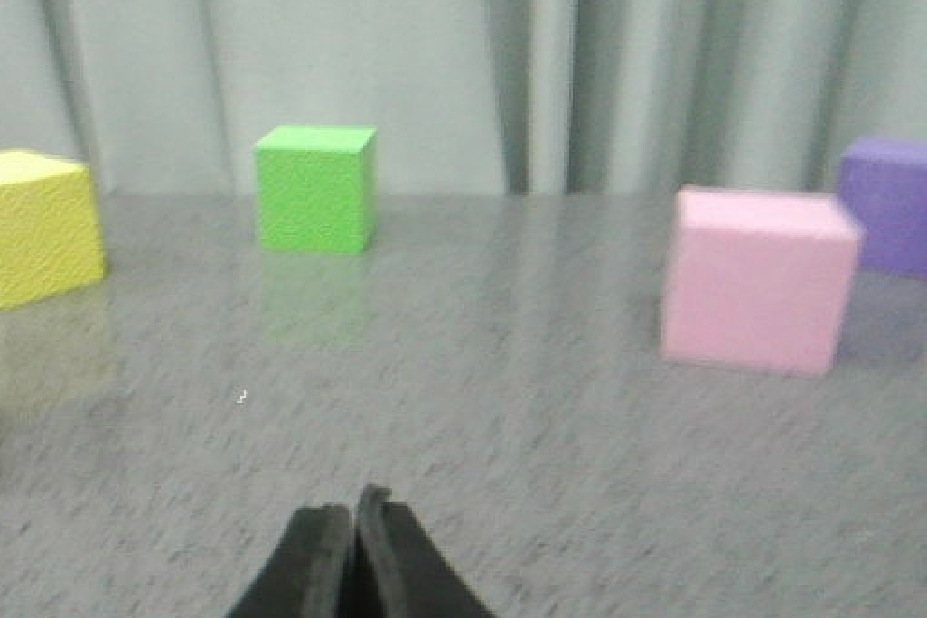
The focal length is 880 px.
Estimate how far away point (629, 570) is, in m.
0.25
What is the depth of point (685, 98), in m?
0.65
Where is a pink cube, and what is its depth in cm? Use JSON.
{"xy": [759, 277], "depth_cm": 35.2}
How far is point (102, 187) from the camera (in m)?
0.63
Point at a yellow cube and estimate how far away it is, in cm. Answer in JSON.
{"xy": [8, 228], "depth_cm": 42.0}
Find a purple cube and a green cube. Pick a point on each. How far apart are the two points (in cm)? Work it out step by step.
Purple cube: at (888, 201), depth: about 46.6 cm
Green cube: at (317, 187), depth: about 49.3 cm
Gap in the image plane: about 29.9 cm
Depth gap = 49.3 - 46.6 = 2.7 cm
Distance = sqrt(gap in the image plane^2 + depth gap^2) = sqrt(29.9^2 + 2.7^2) = 30.0 cm
